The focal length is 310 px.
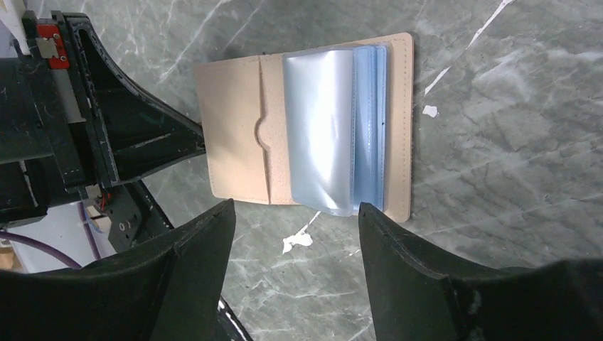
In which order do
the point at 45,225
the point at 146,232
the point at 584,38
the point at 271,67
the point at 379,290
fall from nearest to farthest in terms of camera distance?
the point at 379,290 < the point at 584,38 < the point at 271,67 < the point at 146,232 < the point at 45,225

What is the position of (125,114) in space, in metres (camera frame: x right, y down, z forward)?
(-0.117, -0.035, 0.198)

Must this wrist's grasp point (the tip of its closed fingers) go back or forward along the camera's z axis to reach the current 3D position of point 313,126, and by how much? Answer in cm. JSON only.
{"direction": "forward", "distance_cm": 3.6}

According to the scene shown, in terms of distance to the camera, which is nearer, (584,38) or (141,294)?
(141,294)

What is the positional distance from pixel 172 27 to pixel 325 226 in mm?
216

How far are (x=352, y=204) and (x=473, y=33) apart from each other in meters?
0.109

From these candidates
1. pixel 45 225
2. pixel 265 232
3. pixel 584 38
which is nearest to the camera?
pixel 584 38

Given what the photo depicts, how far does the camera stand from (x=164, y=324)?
77mm

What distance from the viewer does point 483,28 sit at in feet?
0.476

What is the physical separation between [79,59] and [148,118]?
2.10 inches

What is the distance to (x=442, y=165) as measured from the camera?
167 millimetres

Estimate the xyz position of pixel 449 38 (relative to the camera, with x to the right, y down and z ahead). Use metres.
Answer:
(0.072, -0.066, 0.154)

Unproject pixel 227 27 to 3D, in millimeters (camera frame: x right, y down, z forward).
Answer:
(-60, -107, 232)

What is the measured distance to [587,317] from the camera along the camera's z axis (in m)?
0.032

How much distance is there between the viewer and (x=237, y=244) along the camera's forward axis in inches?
10.76

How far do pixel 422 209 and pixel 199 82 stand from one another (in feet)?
0.591

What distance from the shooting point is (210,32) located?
244 mm

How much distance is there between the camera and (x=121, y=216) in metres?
0.368

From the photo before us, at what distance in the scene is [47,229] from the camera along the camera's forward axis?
1.832ft

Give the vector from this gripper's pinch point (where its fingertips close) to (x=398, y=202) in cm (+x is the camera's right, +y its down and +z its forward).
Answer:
(6.0, 0.2, 3.5)

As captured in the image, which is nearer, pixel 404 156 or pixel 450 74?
pixel 450 74

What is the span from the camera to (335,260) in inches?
8.59

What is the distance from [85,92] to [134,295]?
0.154 metres

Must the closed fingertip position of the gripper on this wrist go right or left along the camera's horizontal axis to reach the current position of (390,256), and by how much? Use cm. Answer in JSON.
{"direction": "right", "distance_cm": 3.0}

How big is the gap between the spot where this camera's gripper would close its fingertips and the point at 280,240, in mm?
103

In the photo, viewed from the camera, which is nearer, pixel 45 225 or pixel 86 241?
pixel 86 241

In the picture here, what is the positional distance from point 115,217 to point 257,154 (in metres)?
0.263
